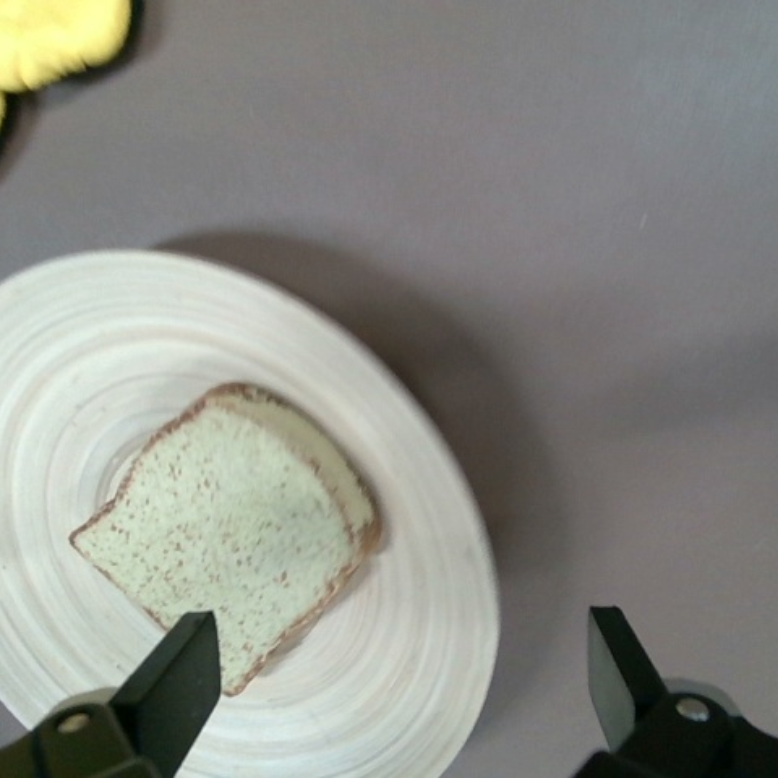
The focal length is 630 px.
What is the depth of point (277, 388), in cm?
26.3
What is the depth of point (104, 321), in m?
0.27
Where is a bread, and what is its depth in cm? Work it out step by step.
Location: (240, 517)
Edge pixels: (149, 441), (323, 609)
Size in the image = √((323 - 149)² + (609 - 441)²) = 242 px
Actual size ≈ 10.8 cm
Distance = focal length · actual size / size in the image = 630 · 10.8 / 242 = 28.1 cm
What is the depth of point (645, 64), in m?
0.22
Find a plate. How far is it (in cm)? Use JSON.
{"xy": [81, 352], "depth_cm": 28.2}
